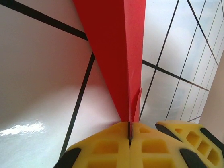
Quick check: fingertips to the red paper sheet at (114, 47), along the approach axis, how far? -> about 3 cm
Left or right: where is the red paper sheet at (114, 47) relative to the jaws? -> left
